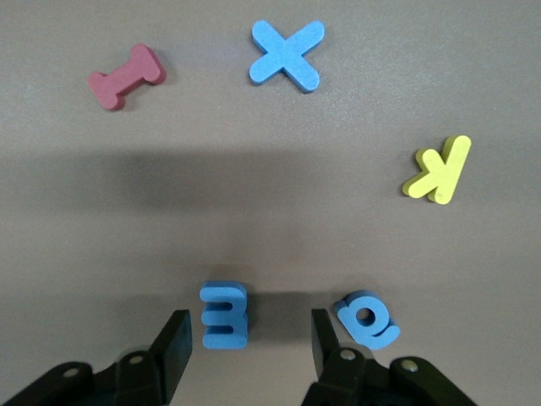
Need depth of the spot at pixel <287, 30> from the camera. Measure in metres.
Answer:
0.147 metres.
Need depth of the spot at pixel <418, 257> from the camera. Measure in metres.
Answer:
0.169 metres.
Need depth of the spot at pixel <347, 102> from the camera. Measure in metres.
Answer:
0.153 metres.
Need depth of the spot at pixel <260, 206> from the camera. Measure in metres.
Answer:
0.164 metres.
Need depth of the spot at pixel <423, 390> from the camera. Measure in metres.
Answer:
0.093 metres.
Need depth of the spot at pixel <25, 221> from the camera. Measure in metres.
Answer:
0.165 metres.
